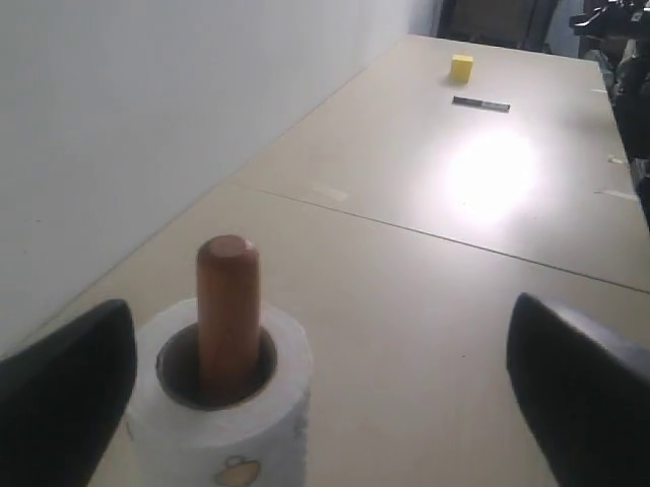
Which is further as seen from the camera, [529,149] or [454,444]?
[529,149]

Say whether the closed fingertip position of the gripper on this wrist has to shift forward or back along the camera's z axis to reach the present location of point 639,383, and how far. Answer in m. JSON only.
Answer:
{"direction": "back", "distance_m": 0.042}

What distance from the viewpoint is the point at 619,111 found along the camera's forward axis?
1.280 meters

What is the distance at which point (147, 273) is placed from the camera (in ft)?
2.159

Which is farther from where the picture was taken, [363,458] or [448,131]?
[448,131]

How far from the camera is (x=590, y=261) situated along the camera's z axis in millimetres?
733

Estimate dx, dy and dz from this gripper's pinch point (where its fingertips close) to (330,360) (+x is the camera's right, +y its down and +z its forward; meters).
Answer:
(0.007, 0.123, 0.434)

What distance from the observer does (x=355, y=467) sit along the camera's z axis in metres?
0.454

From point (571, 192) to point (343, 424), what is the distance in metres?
0.647

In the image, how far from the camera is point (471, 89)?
1.380m

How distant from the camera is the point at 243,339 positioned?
20.4 cm

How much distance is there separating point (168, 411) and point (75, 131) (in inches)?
16.94

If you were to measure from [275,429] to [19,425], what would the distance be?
0.131 metres

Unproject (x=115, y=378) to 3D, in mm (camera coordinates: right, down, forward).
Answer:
(-45, 34, 108)

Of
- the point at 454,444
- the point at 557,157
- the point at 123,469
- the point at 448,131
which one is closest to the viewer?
the point at 123,469

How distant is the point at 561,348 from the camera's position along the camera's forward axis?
0.098 meters

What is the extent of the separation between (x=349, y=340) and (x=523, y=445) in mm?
203

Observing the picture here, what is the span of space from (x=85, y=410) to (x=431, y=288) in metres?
0.602

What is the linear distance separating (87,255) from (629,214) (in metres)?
0.835

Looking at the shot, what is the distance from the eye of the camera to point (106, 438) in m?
0.105

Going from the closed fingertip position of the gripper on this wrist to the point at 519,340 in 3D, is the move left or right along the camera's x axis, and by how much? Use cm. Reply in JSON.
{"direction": "right", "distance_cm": 4.3}

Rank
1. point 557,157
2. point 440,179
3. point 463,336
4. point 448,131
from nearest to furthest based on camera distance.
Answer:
1. point 463,336
2. point 440,179
3. point 557,157
4. point 448,131

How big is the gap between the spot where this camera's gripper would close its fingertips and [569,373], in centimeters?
5.1

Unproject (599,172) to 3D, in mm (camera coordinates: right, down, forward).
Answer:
(537, -93, 980)

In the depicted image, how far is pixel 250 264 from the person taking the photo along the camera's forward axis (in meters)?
0.195

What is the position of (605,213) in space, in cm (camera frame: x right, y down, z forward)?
(47.6, -1.2, 85.0)
